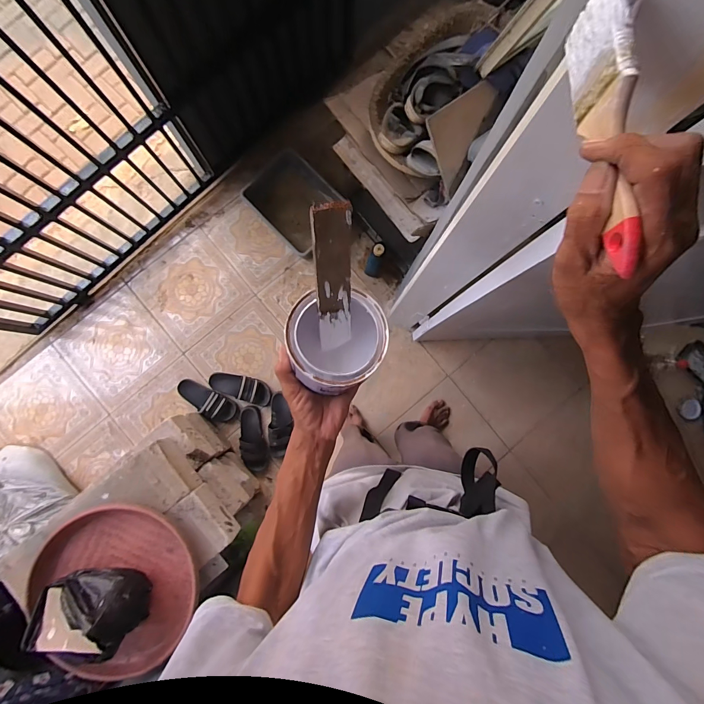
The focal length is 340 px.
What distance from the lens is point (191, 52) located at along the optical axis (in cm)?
104.3

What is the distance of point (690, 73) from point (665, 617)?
38.9 centimetres

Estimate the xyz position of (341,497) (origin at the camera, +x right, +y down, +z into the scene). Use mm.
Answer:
(-16, 213, 503)

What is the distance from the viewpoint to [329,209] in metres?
0.285

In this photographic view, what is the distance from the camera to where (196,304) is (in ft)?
4.936

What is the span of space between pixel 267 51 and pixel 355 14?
1.478 ft

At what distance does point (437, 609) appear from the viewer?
0.811 feet

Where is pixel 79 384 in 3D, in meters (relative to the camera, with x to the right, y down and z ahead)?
(-1.174, 0.140, 1.486)

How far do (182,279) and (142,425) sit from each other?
659 mm

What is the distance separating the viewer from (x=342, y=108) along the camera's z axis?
1050mm

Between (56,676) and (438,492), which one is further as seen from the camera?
(56,676)

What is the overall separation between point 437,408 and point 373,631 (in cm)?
121.2

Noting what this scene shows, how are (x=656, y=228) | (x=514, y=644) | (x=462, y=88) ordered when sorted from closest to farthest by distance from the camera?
1. (x=656, y=228)
2. (x=514, y=644)
3. (x=462, y=88)

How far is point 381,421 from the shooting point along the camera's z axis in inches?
55.60

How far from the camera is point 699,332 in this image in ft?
4.629

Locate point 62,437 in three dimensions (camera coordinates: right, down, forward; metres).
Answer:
(-1.257, 0.369, 1.493)

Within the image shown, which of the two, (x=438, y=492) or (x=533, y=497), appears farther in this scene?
(x=533, y=497)

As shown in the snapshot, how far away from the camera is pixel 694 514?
0.278 meters

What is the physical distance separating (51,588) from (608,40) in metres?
1.479

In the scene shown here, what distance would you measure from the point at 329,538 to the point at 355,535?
4.5cm

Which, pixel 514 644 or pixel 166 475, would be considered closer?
pixel 514 644

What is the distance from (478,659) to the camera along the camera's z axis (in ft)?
0.678

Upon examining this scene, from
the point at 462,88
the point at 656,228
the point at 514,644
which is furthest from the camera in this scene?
the point at 462,88
